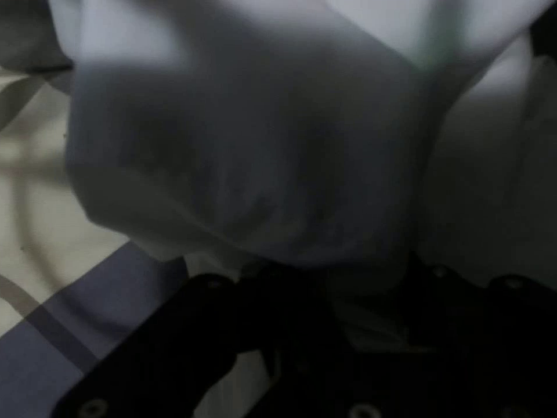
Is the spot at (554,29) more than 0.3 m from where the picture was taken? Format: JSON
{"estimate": false}
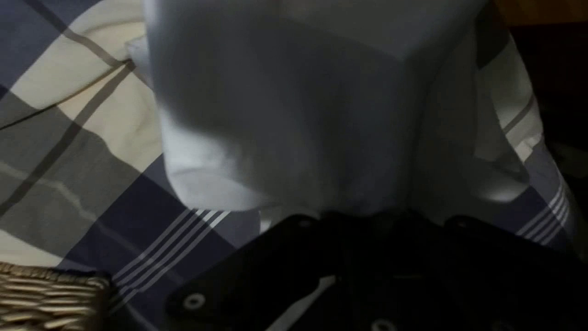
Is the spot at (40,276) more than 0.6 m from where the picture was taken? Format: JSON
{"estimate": false}
